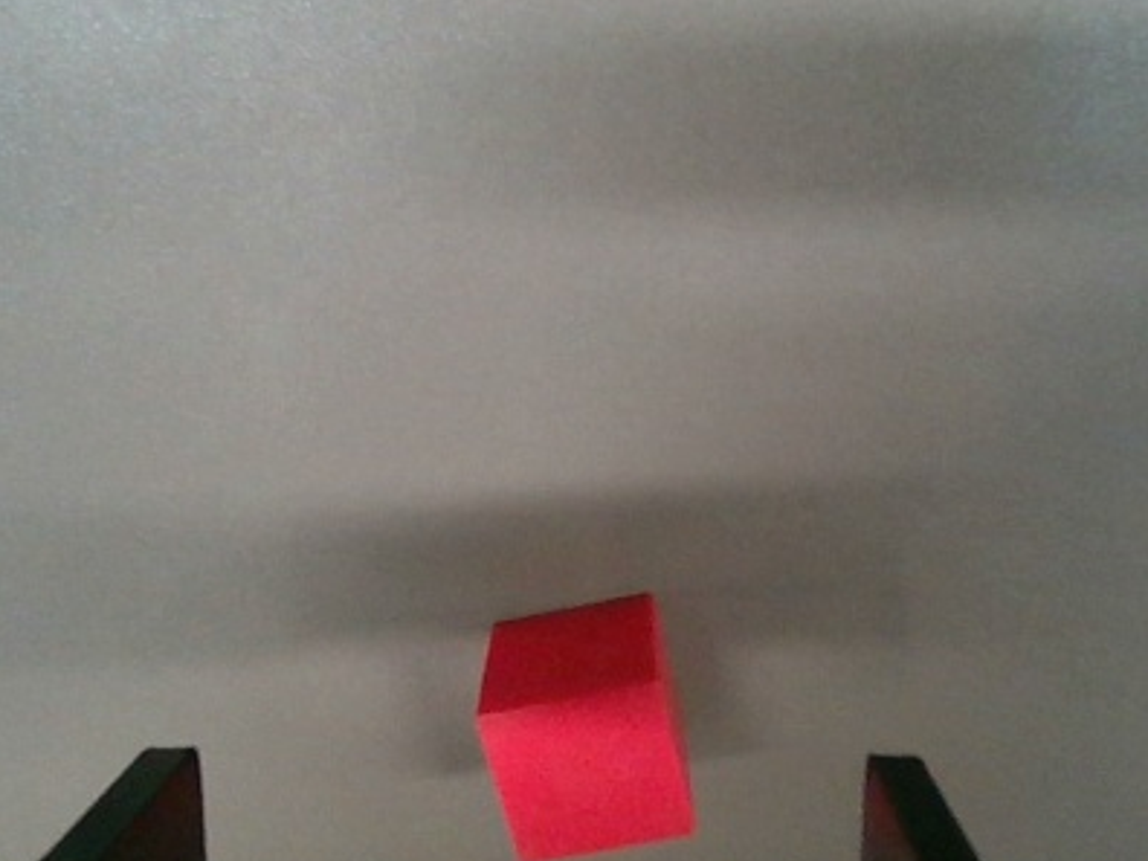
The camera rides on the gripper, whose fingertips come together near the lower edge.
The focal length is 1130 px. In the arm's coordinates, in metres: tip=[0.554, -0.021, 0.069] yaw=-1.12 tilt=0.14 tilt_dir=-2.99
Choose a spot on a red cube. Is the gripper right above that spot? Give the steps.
Red cube: at (575, 714)
Spot straight below the gripper: (552, 727)
Offset right in the picture ≈ 0.004 m
Offset up in the picture ≈ 0.002 m
Picture right, in the arm's axes = (cos(yaw), sin(yaw)) = (cos(-1.12), sin(-1.12)) = (0.436, -0.900)
Picture up, in the arm's axes = (-sin(yaw), cos(yaw)) = (0.900, 0.436)
Move = offset right × picture right + offset up × picture up = 0.004 × (0.436, -0.900) + 0.002 × (0.900, 0.436) = (0.004, -0.003) m
Target = tip + move = (0.554, -0.021) + (0.004, -0.003) = (0.558, -0.024) m
Length of the move = √(0.004² + (-0.003)²) = 0.005 m
Lined up (within 0.02 m)? 0.005 < 0.02, so yes
